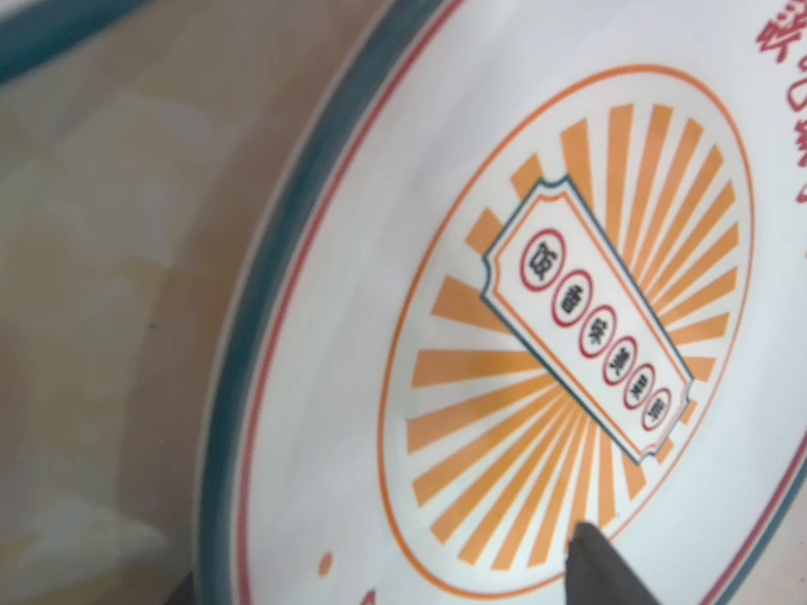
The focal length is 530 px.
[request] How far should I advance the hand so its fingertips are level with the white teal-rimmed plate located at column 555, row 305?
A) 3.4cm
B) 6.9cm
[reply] A)
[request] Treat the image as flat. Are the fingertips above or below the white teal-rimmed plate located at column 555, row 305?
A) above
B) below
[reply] B)
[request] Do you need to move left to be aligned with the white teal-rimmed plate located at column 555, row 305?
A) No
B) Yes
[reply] A)
